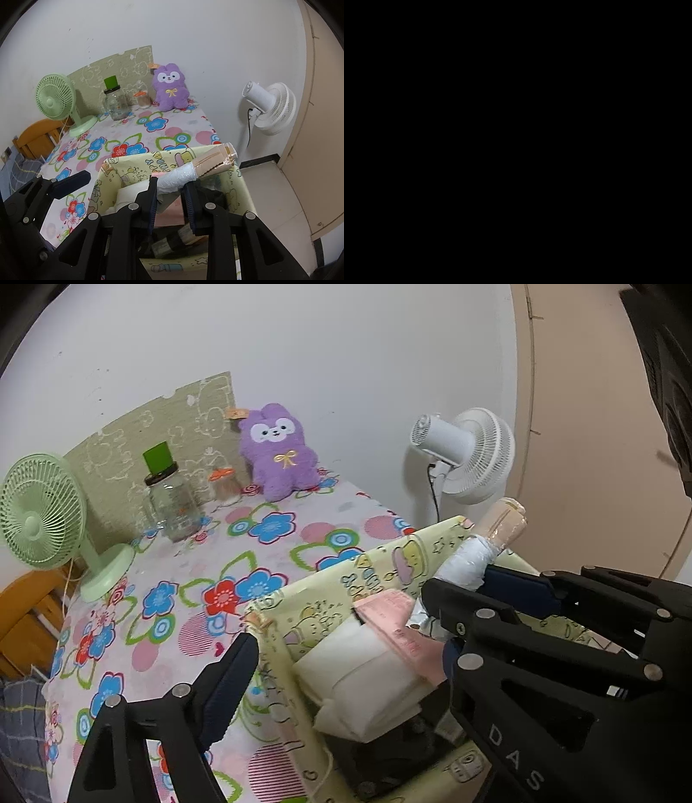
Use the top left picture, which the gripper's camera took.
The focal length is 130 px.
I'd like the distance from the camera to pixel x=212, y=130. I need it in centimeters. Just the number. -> 38.4
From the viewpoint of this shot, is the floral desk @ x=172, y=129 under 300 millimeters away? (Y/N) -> N
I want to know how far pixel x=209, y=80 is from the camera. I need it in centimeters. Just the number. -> 58.5
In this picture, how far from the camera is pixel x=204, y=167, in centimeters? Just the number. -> 10.2
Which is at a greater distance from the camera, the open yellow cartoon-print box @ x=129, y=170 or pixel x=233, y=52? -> pixel x=233, y=52
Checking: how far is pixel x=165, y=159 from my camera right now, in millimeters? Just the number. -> 194
